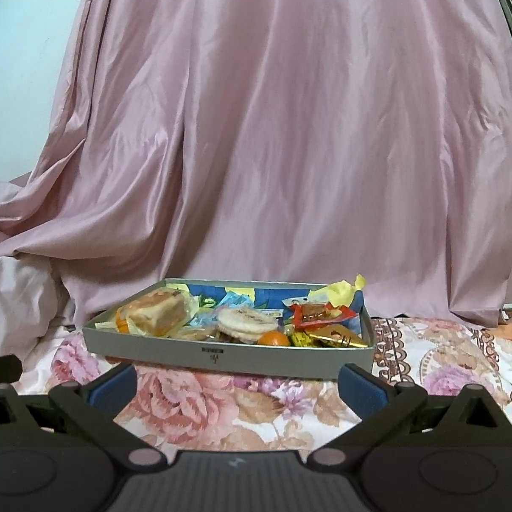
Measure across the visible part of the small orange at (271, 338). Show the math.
Real size: about 2.9 cm
Opposite edges: (259, 338), (288, 338)
Size in the image = 288 - 259 = 29 px
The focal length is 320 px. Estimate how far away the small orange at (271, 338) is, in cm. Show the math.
Distance = focal length * real size / size in the image = 320 * 2.9 / 29 = 32.0 cm
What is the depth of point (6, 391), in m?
0.069
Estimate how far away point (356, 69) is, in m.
0.430
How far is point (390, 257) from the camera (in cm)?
57.7
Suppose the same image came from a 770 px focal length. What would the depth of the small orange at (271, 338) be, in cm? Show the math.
Distance = focal length * real size / size in the image = 770 * 2.9 / 29 = 77.0 cm
